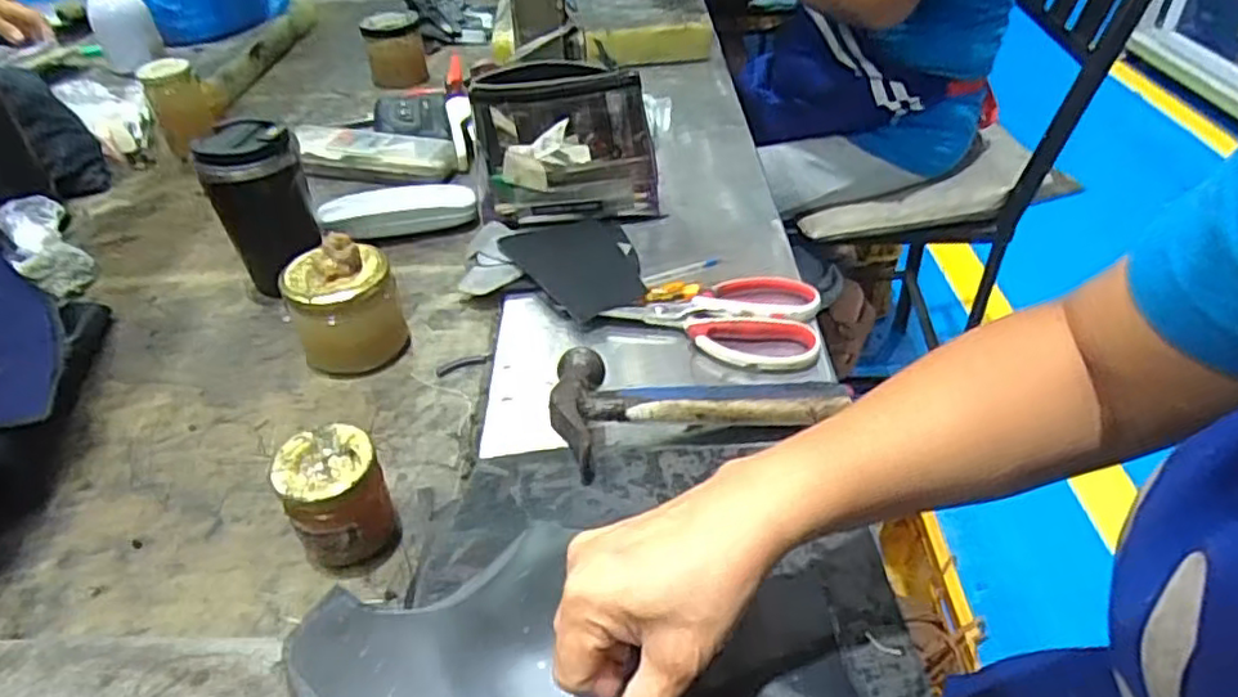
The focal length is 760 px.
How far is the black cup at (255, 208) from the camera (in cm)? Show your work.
Opposite edges: (194, 140), (279, 297)
Actual span ≈ 15.9 cm
Span in the image = √((279 - 194)² + (297 - 140)²) = 179 px
Depth = focal length · actual span / span in the image = 760 · 15.9 / 179 = 67.5 cm
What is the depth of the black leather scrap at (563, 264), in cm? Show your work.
Opposite edges: (498, 241), (644, 298)
Actual span ≈ 14.2 cm
Span in the image = √((644 - 498)² + (298 - 241)²) = 157 px
Depth = focal length · actual span / span in the image = 760 · 14.2 / 157 = 68.7 cm
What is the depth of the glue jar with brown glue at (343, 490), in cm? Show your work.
Opposite edges: (301, 431), (369, 571)
Actual span ≈ 9.5 cm
Span in the image = √((369 - 301)² + (571 - 431)²) = 156 px
Depth = focal length · actual span / span in the image = 760 · 9.5 / 156 = 46.3 cm
